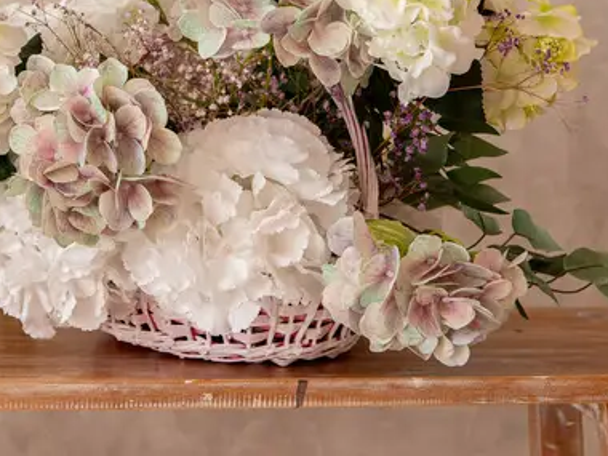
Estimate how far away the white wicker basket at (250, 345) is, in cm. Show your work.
Opposite edges: (102, 326), (358, 336)
Real span ≈ 25.3 cm
Apparent span = √((358 − 102)² + (336 − 326)²) = 256 px
Focal length ≈ 1100 px
Distance from the camera = focal length × real span / apparent span = 1100 × 25.3 / 256 = 108.7 cm
